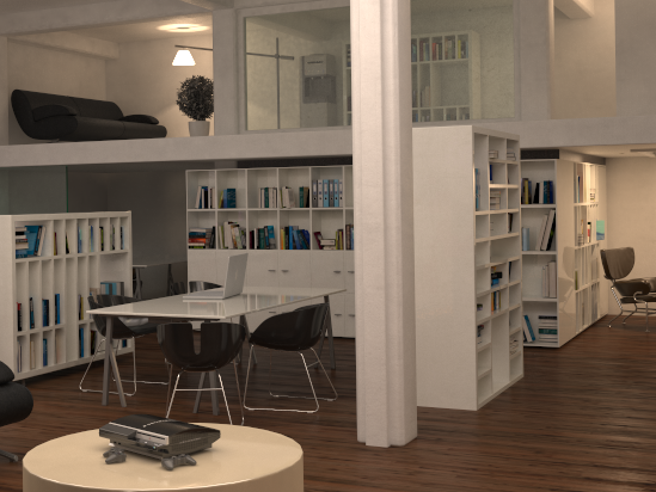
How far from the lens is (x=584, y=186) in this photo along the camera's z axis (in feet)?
53.1

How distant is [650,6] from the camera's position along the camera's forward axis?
14474 mm

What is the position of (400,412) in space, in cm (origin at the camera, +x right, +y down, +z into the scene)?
(59, 136, 878)

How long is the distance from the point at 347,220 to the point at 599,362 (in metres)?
4.08

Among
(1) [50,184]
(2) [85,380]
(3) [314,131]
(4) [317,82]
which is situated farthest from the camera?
(1) [50,184]

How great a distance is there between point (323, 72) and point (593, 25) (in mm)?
5135

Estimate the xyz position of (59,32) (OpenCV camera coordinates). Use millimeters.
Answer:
(-5135, -4076, 19802)

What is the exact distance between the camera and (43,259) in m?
11.8

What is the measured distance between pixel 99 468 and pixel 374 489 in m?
2.37

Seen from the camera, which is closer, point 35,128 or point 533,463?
point 533,463

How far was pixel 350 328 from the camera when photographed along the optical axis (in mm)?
15240

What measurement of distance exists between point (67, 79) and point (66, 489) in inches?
640

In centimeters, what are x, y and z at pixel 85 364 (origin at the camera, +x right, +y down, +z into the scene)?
(-303, 149, 1312)

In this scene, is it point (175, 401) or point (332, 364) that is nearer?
point (175, 401)

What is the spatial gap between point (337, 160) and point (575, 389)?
5.75m

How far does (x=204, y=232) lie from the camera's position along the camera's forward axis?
16.1 meters

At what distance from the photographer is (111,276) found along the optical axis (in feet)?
44.3

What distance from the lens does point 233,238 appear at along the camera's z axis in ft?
52.1

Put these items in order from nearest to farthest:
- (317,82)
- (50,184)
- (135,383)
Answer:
(135,383) < (317,82) < (50,184)

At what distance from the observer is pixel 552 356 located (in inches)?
535

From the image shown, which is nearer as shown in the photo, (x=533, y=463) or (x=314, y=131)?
(x=533, y=463)

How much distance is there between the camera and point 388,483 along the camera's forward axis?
25.2 feet

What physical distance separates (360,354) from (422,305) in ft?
5.51
